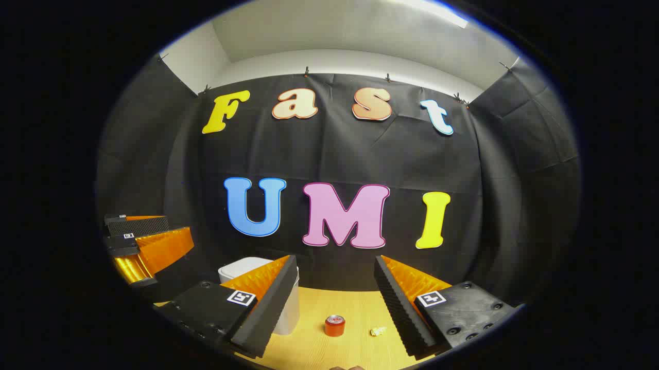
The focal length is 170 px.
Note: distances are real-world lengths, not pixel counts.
How far do you reckon the spot at pixel [443, 222] is from the spot at pixel [382, 179]? 15.4 in
In three-dimensional space, how far apart are the spot at pixel [347, 277] and the spot at pixel [329, 148]? 26.2 in
Let me check the distance from the spot at pixel [372, 264] to the spot at pixel [402, 195]. 14.4 in
Tell me how far into the scene the spot at pixel [382, 179] sits, measured from the camera. 26.3 in
At what distance from the camera does the spot at pixel [372, 264] appear? 25.0 in
